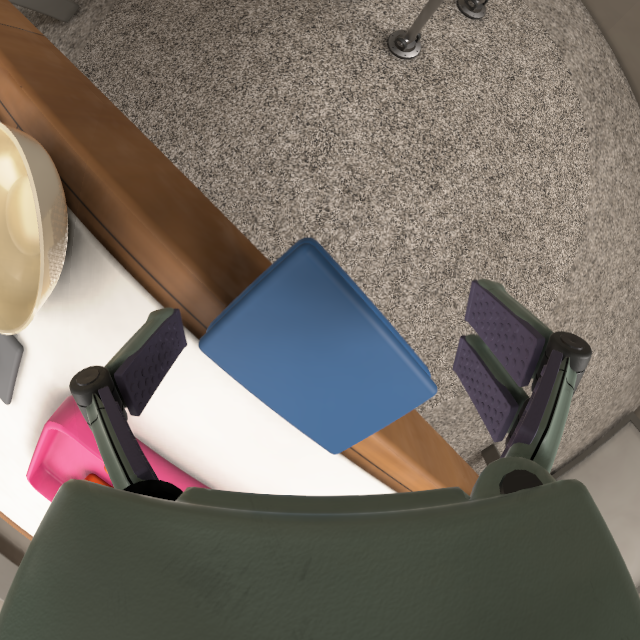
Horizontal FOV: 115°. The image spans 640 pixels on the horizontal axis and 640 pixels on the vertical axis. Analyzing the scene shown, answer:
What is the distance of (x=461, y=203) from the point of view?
861mm

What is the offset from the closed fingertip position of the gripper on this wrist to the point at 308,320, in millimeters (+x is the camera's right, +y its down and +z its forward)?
(-8, -2, 54)

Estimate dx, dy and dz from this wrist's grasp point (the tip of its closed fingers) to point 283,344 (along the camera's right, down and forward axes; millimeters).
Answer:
(-23, 12, 61)

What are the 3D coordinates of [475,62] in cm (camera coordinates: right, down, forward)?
(46.2, -76.6, 65.4)

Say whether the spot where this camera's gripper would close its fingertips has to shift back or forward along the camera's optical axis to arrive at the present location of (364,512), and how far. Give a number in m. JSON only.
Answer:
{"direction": "back", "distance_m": 0.092}

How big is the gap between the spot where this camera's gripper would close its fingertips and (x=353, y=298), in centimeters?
5.4

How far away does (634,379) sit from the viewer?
1.208m

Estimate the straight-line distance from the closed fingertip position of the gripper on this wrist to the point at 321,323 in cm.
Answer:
5.4

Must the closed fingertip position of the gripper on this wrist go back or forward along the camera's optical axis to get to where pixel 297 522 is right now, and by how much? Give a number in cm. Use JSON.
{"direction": "back", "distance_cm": 9.7}

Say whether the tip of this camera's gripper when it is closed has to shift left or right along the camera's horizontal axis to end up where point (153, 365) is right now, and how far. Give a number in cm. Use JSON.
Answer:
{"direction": "left", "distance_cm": 6.2}

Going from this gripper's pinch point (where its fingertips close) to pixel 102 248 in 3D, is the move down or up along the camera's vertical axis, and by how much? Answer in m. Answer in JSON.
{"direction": "up", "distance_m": 0.057}

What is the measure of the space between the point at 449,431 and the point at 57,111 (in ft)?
5.017

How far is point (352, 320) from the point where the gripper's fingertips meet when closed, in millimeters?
56

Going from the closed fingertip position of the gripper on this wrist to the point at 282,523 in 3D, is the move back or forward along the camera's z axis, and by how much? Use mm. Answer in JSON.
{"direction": "back", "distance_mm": 97}

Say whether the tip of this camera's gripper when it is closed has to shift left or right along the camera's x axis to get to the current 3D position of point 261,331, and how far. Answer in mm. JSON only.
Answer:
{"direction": "left", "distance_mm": 36}

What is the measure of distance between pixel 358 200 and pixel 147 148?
683 millimetres

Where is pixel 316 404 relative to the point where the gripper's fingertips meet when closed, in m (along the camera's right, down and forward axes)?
(-0.004, 0.055, 0.082)

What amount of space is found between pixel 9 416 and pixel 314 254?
0.497 metres

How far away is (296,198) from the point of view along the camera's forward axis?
865 mm

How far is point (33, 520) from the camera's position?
0.500 m
